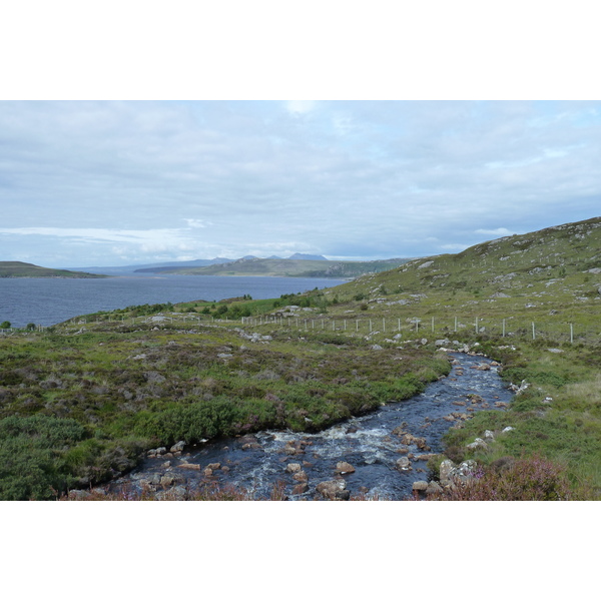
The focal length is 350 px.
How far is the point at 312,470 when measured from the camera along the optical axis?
43.4 feet

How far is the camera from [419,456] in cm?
1424

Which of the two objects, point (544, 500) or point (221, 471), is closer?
point (544, 500)

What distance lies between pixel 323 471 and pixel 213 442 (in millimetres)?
5442

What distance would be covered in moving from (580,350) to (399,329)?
806 inches

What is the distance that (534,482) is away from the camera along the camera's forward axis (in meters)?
8.66

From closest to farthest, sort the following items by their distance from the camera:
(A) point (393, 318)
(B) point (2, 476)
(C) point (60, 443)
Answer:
(B) point (2, 476), (C) point (60, 443), (A) point (393, 318)

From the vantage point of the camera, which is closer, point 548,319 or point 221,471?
point 221,471

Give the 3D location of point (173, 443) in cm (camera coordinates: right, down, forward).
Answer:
(-550, 620, 1524)

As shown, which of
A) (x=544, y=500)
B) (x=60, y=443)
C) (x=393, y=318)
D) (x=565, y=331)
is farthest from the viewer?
(x=393, y=318)

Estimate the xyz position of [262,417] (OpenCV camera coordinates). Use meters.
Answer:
(-1.88, 5.83, 17.55)

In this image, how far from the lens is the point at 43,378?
19672mm

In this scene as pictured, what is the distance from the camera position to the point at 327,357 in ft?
103

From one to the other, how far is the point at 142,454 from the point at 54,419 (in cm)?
414

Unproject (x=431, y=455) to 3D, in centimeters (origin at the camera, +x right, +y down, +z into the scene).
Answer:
(527, 624, 1416)

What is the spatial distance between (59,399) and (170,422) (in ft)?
19.4

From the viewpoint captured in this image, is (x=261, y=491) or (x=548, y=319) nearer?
(x=261, y=491)

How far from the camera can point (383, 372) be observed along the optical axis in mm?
25766

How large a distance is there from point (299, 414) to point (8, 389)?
1427cm

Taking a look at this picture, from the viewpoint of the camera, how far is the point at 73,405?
54.7 ft

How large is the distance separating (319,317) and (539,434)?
5403cm

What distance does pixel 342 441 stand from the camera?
16109 millimetres

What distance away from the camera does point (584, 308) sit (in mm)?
43094
